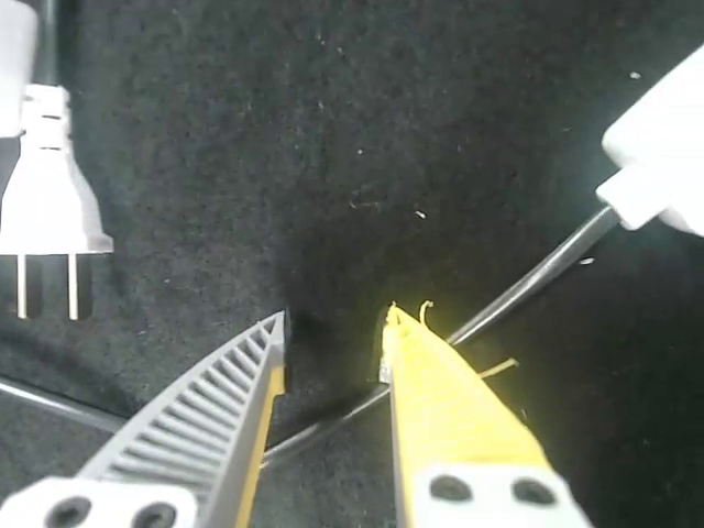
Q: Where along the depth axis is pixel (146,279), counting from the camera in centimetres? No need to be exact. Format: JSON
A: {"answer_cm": 12}
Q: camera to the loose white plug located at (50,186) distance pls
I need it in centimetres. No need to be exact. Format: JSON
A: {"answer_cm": 11}
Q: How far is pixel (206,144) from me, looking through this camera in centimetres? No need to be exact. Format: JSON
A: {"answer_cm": 12}
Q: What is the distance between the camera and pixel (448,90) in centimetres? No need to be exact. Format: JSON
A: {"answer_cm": 11}
